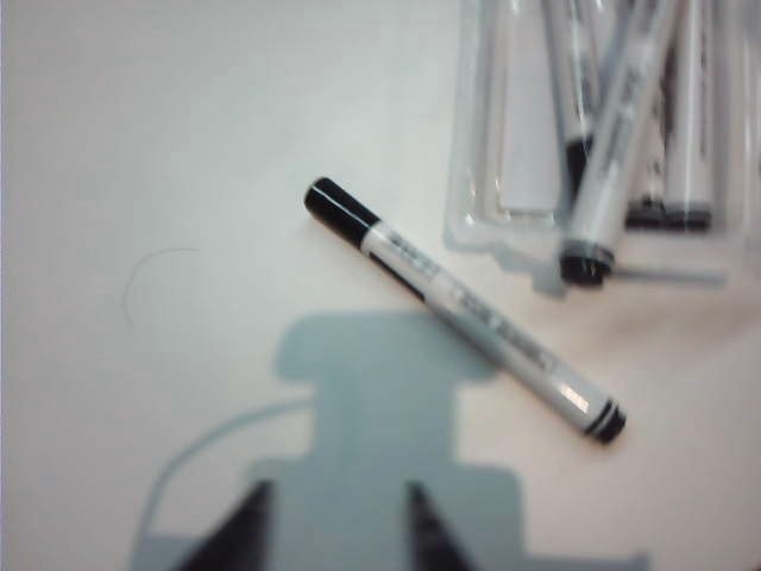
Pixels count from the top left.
[INFO] true length of the loose marker: 14 cm
[INFO] the loose marker depth (from camera): 19 cm
